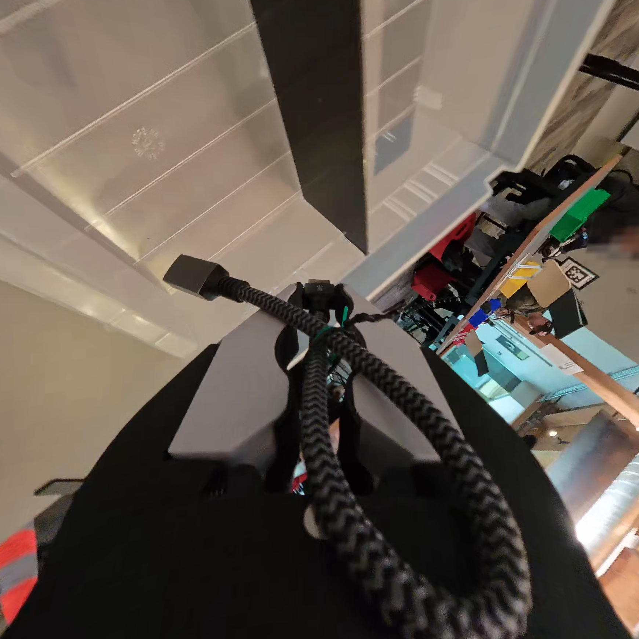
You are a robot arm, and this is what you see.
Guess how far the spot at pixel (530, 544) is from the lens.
The spot at pixel (530, 544) sits about 5.0 centimeters away.

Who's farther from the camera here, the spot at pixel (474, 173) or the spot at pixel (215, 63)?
The spot at pixel (474, 173) is the more distant one.

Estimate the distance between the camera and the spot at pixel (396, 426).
7.0 centimeters from the camera.

